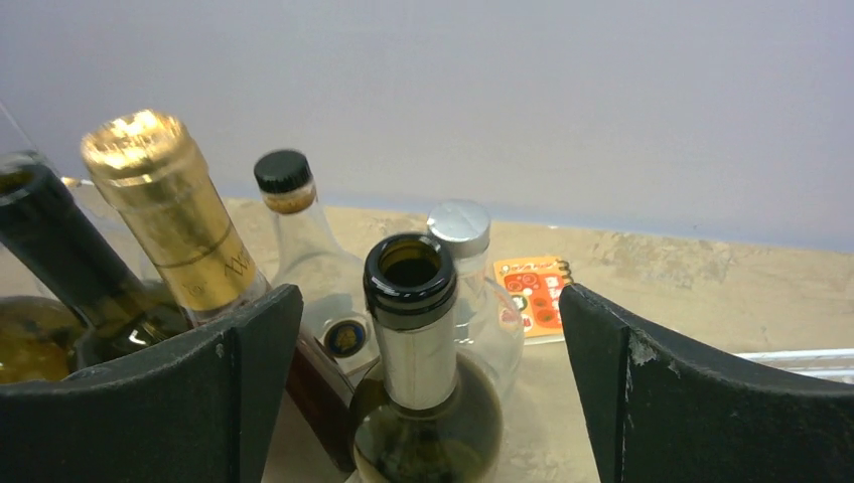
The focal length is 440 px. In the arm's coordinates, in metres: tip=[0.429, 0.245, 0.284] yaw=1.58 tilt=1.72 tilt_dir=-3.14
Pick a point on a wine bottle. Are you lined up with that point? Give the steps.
Wine bottle: at (410, 353)
Going straight down, the gripper lands at: (430, 293)
Offset right in the image ≈ -0.007 m
Offset up in the image ≈ -0.017 m
Image right, in the arm's axes = (cos(yaw), sin(yaw)) = (cos(1.58), sin(1.58)) = (-0.009, 1.000)
Image up, in the arm's axes = (-sin(yaw), cos(yaw)) = (-1.000, -0.009)
Move = offset right * image right + offset up * image up = -0.007 * (-0.009, 1.000) + (-0.017) * (-1.000, -0.009) = (0.017, -0.007) m
Goal = tip + move = (0.429, 0.245) + (0.017, -0.007) = (0.446, 0.238) m
Length of the move = sqrt(0.017^2 + (-0.007)^2) = 0.018 m
Lined up (within 0.02 m)? 0.018 < 0.02, so yes
